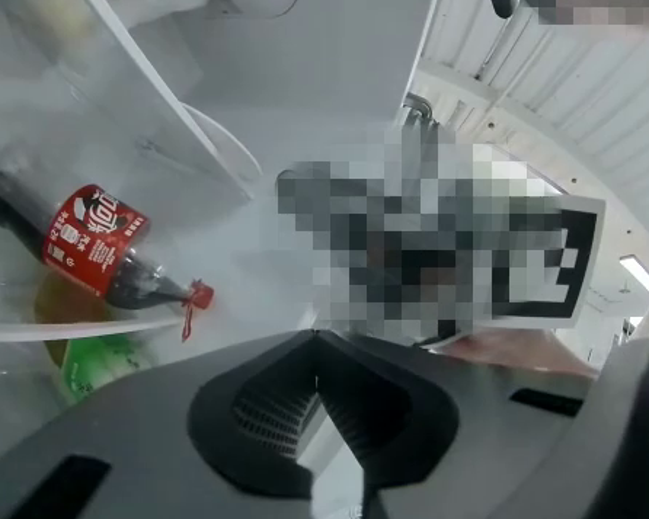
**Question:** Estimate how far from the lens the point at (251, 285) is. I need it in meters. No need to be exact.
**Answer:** 0.29 m

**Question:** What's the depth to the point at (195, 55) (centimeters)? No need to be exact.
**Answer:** 29 cm

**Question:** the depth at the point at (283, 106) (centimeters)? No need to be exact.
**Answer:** 31 cm

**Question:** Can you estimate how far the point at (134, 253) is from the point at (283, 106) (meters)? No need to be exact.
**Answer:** 0.32 m

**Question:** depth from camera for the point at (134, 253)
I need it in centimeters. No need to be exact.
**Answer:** 18 cm

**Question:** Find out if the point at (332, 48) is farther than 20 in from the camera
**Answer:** nope

